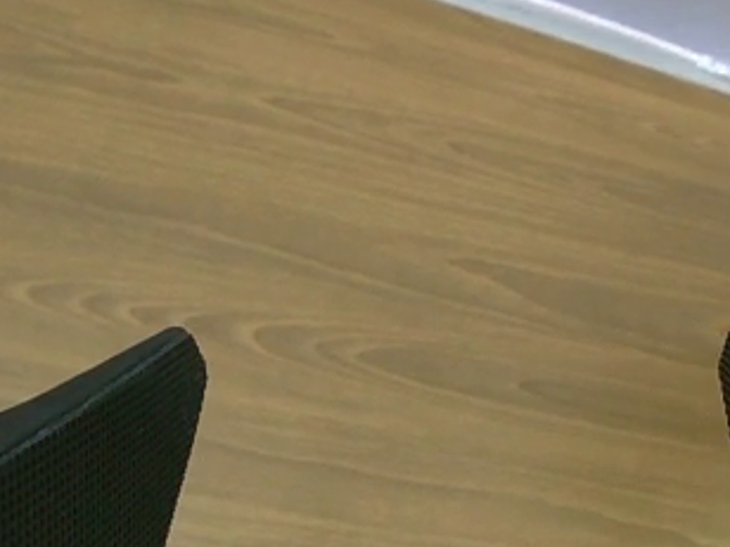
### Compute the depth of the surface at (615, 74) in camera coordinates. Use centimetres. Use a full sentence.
The image puts the surface at (615, 74) at a depth of 69.2 cm.

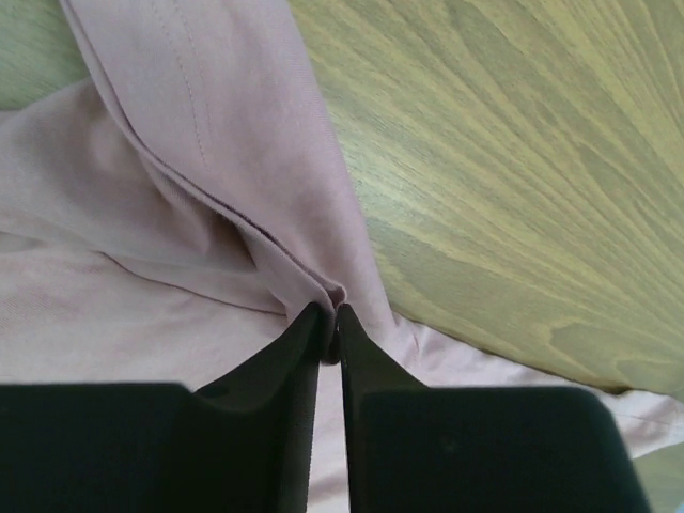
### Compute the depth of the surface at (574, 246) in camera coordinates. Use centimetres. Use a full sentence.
The image puts the surface at (574, 246) at a depth of 25.7 cm.

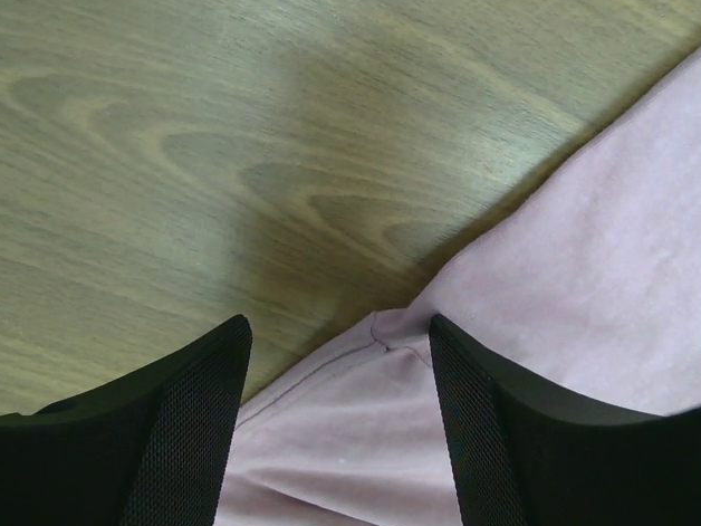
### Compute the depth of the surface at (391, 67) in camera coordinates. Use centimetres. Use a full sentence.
The image puts the surface at (391, 67) at a depth of 13.3 cm.

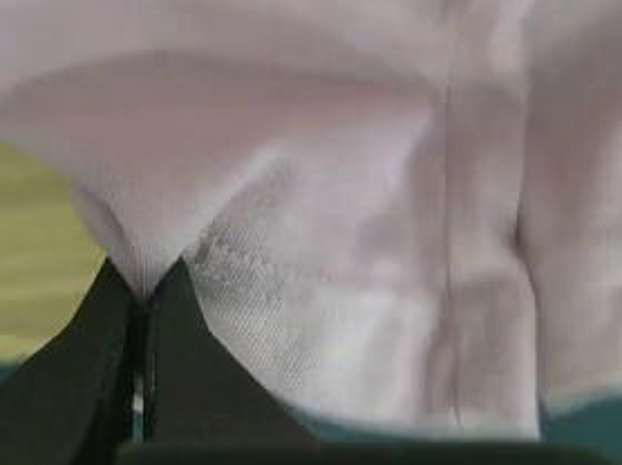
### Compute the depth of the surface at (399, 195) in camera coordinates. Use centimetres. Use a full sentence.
The image puts the surface at (399, 195) at a depth of 19.5 cm.

